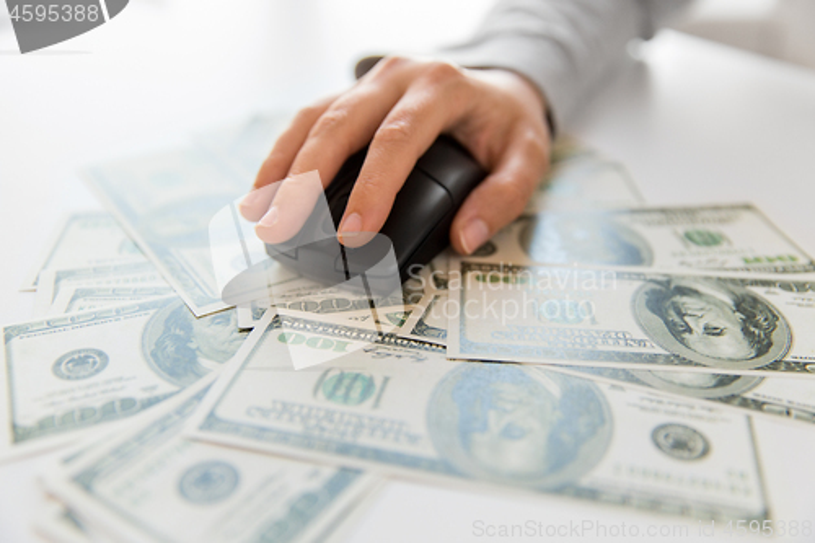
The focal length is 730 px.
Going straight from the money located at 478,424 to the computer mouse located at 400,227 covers 3.1 inches.
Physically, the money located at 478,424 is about 6.0 inches in length.
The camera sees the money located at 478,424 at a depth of 8.1 inches.
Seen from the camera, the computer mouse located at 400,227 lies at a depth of 9.9 inches.
